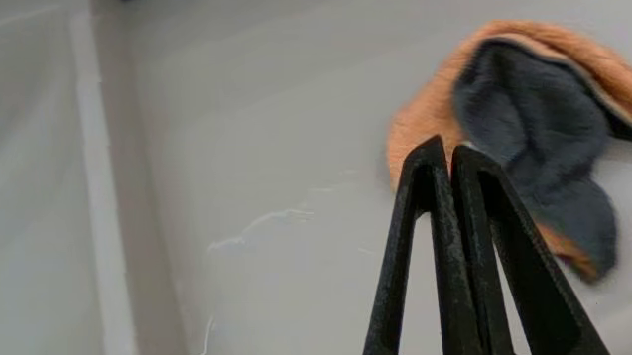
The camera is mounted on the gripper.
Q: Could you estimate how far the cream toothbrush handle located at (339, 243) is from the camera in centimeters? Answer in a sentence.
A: No cream toothbrush handle in view, so I can't say.
Q: So how far away from us is the towel located at (539, 125) in this picture in centimeters? Answer in a sentence.
A: In this image, the depth of the towel located at (539, 125) is roughly 35.0 cm.
Q: What is the distance between the spot at pixel (522, 34) and the spot at pixel (208, 282), measured point to point in centimeters? Answer in a sentence.
A: The estimated distance from the spot at pixel (208, 282) to the spot at pixel (522, 34) is 23.4 cm.
